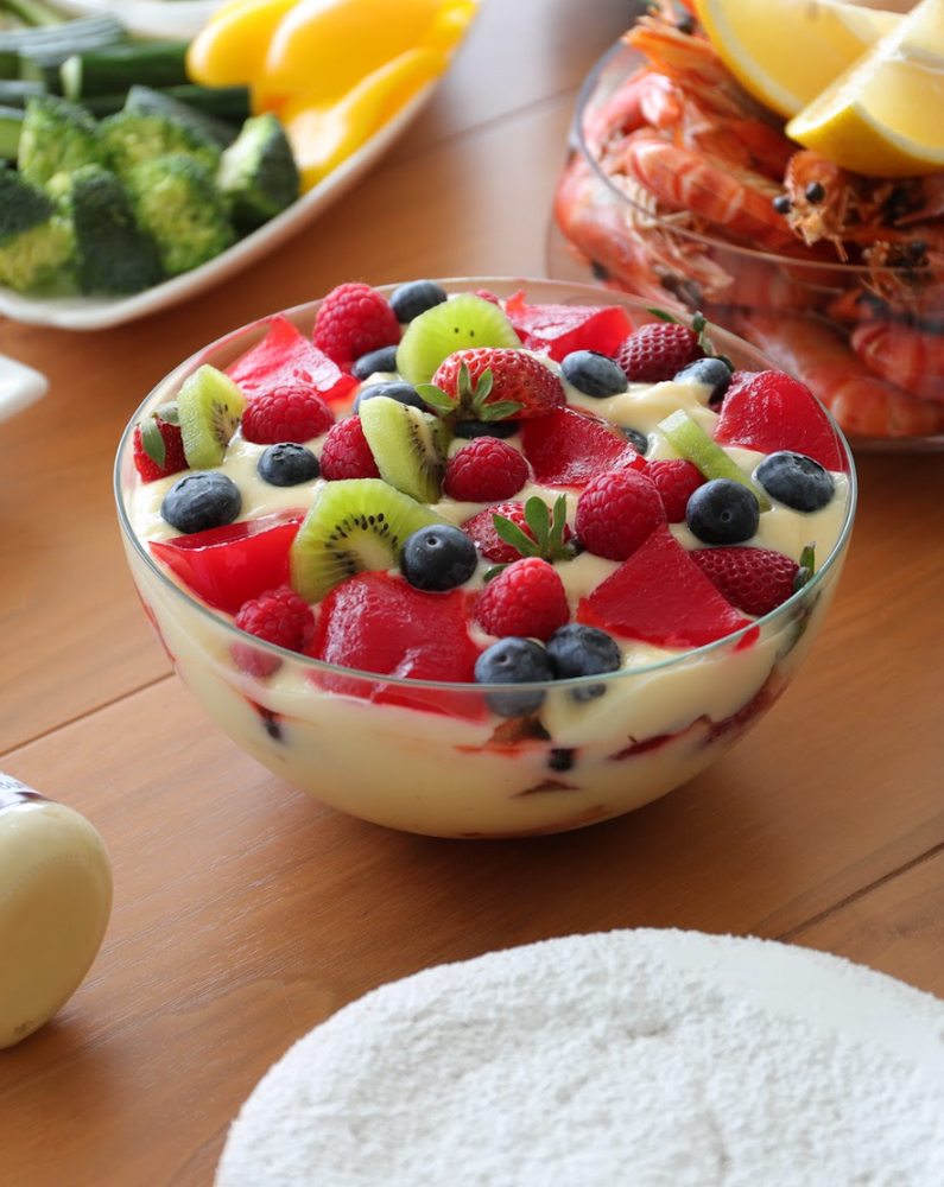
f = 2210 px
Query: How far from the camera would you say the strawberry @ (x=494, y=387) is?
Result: The depth is 0.681 m.
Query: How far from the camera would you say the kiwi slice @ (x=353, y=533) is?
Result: The depth is 0.636 m.
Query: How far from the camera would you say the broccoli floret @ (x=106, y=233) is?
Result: The depth is 0.900 m.
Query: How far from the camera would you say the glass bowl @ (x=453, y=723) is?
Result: The depth is 0.598 m.
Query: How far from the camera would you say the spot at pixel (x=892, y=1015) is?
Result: The depth is 0.596 m.
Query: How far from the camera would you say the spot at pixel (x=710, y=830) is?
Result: The depth is 0.689 m.
